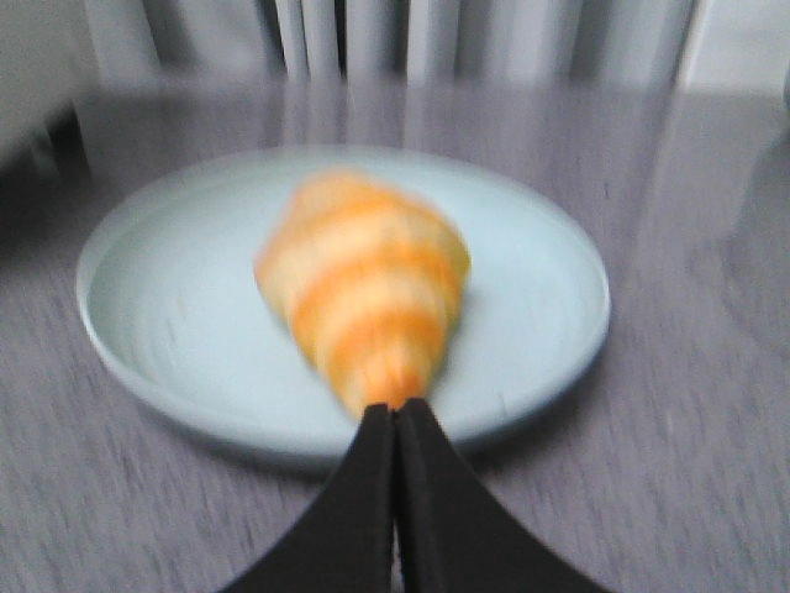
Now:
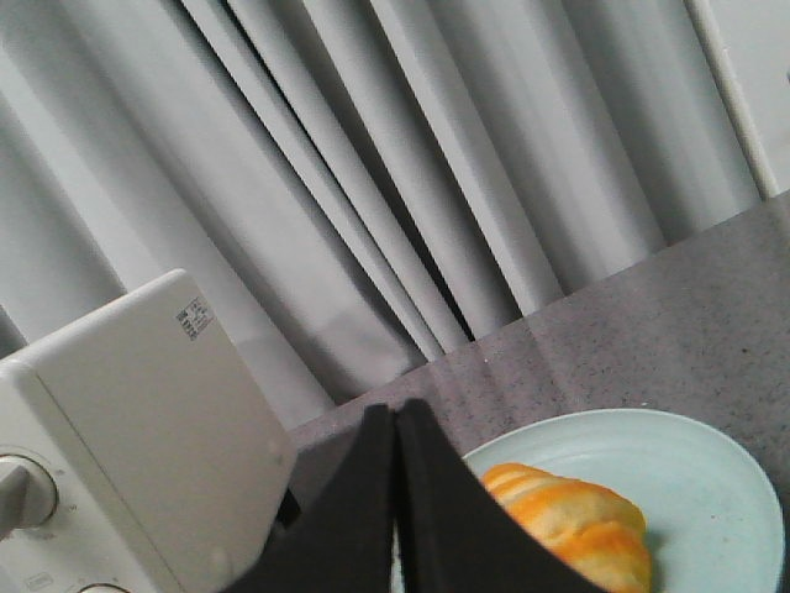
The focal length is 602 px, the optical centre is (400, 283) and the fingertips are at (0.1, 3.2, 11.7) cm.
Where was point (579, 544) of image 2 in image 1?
[409, 253]
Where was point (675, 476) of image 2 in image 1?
[507, 254]
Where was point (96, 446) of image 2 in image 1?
out of view
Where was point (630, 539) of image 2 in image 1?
[453, 277]
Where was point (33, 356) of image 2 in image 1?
out of view
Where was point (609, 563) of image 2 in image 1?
[427, 283]
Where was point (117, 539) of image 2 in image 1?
out of view
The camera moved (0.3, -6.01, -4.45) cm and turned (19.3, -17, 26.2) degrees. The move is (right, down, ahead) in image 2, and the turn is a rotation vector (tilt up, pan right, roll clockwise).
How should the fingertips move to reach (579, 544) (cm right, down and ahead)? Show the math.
Same point in image 1: (409, 253)
Lens distortion: small
With the camera's turn undone = (409, 253) rotated by (-19.3, 17, -26.2) degrees = (626, 414)
Shift in y = 414 − 544 = -130 px
Pixels from centre = 414 − 283 = 131 px
Depth = (focal length × move down − pixels from centre × move ahead) / shift = (602 × (-6.01) − 131 × (-4.45)) / (-130) = (-3618.02 − (-582.95)) / (-130) = -3035.07 / (-130) = 23.3 cm
Right of the camera ≈ 6.9 cm
Down from the camera ≈ 10.0 cm
From the fingertips = (right, down, depth) − fingertips = (6.9, 10.0, 23.3) − (0.1, 3.2, 11.7) = (6.8, 6.8, 11.6) cm
Between the fingers? no
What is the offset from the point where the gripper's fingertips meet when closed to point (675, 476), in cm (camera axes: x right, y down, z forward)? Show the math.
Same point in image 1: (507, 254)
Lens distortion: small
With the camera's turn undone = (507, 254) rotated by (-19.3, 17, -26.2) degrees = (730, 367)
Shift in y = 367 − 476 = -109 px
Pixels from centre = 367 − 283 = 84 px
Depth = (focal length × move down − pixels from centre × move ahead) / shift = (602 × (-6.01) − 84 × (-4.45)) / (-109) = (-3618.02 − (-373.8)) / (-109) = -3244.22 / (-109) = 29.8 cm
Right of the camera ≈ 13.5 cm
Down from the camera ≈ 9.4 cm
From the fingertips = (right, down, depth) − fingertips = (13.5, 9.4, 29.8) − (0.1, 3.2, 11.7) = (13.4, 6.2, 18.1) cm
Between the fingers? no
